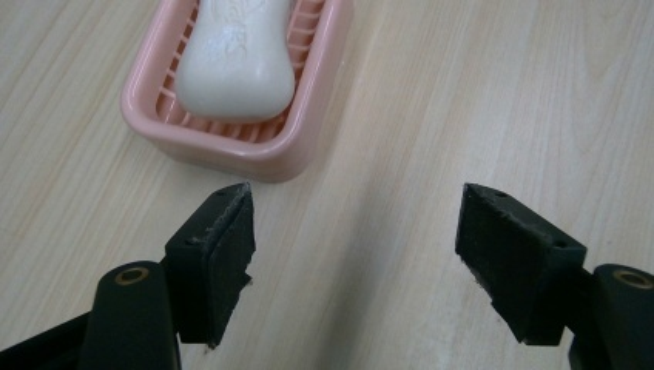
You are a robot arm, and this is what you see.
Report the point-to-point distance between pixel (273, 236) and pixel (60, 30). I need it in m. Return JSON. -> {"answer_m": 0.178}
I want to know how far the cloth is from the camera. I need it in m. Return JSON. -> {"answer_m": null}
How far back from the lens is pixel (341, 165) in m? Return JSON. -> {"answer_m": 0.168}
